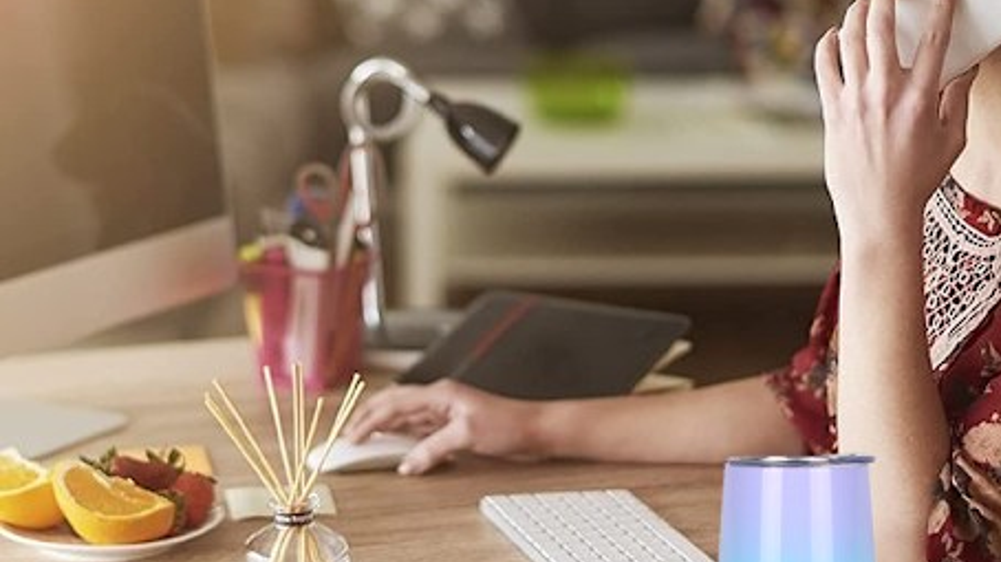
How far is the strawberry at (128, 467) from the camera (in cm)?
220.4
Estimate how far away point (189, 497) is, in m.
2.201
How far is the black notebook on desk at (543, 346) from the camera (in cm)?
261.6
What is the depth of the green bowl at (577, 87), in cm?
564.4
